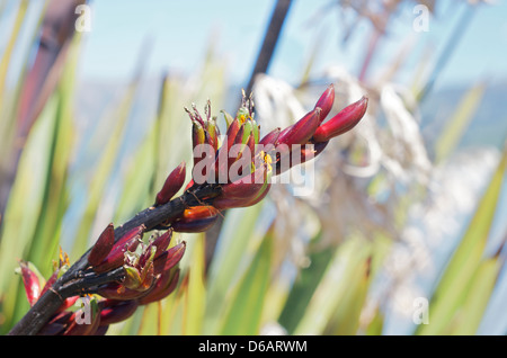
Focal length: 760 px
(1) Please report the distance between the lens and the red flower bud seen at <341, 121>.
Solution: approximately 18.4 inches
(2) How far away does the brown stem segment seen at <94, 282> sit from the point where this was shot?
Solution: approximately 18.2 inches
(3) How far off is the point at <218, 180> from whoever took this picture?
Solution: approximately 17.8 inches
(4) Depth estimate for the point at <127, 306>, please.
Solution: approximately 19.8 inches
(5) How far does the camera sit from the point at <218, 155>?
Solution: approximately 17.8 inches
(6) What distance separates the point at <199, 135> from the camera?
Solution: approximately 18.2 inches
